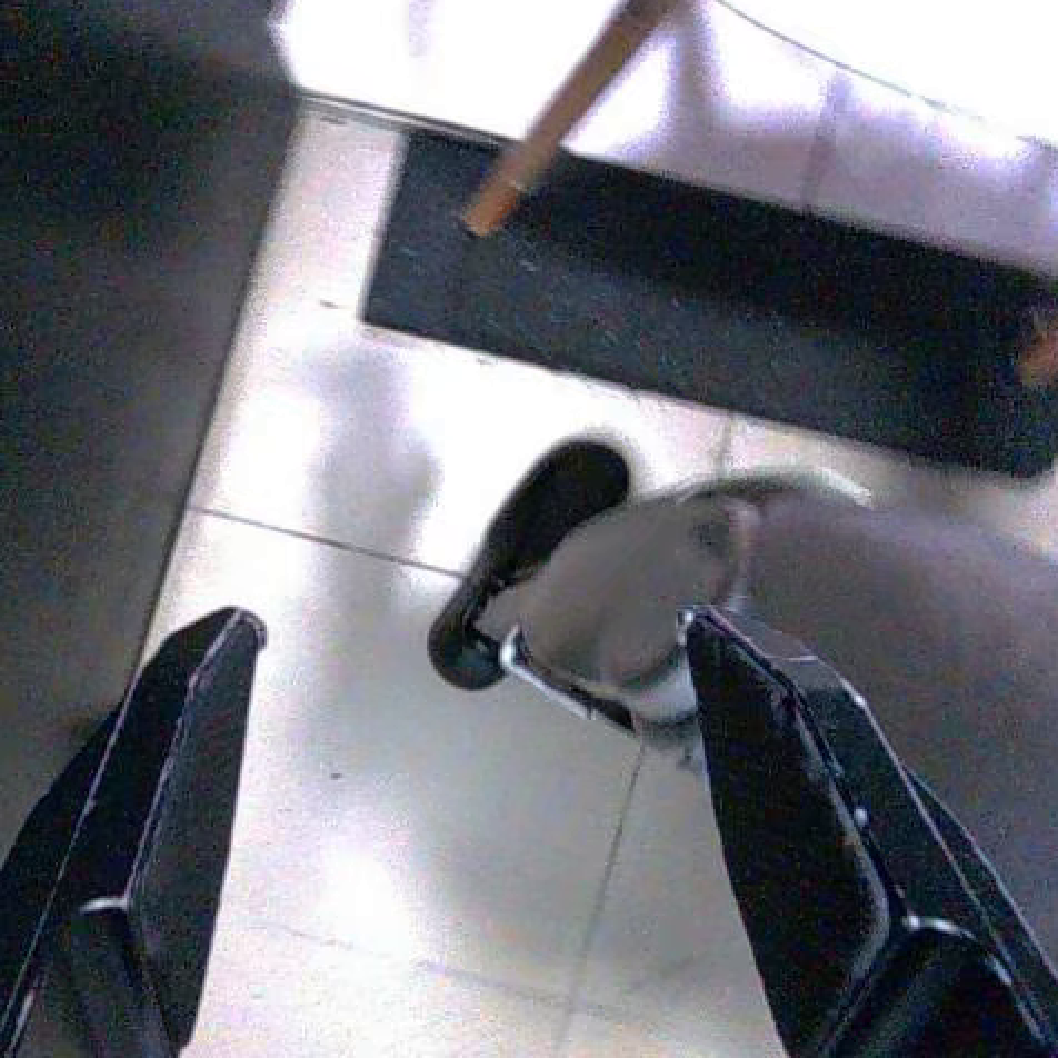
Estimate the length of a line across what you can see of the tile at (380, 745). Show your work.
True size ≈ 28.5 cm
Edge pixels: (330, 942), (425, 571)
Size in pixels = sqrt((425 - 330)^2 + (942 - 571)^2) = 383 px
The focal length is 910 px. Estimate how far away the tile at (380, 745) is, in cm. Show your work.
Distance from the camera = focal length * true size / size in pixels = 910 * 28.5 / 383 = 67.7 cm
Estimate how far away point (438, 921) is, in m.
0.664
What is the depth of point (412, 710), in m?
0.639
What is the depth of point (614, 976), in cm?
67.8
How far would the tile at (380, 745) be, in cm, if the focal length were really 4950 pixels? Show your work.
Distance from the camera = focal length * true size / size in pixels = 4950 * 28.5 / 383 = 368.3 cm
